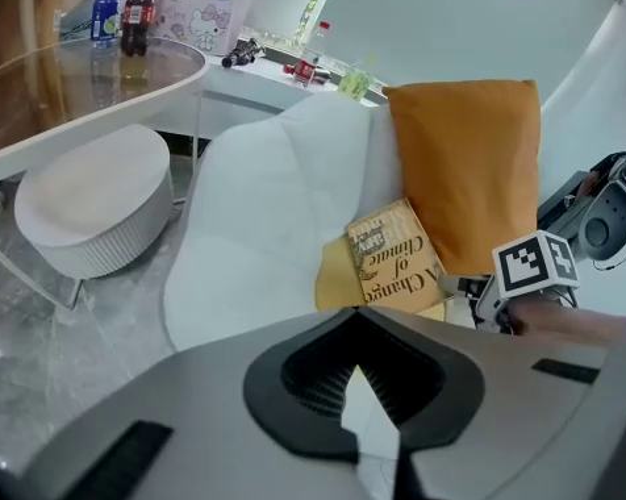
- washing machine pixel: not in this picture
- less depth (the spot at pixel 392,291 vs the white armchair near 271,211): the white armchair near 271,211
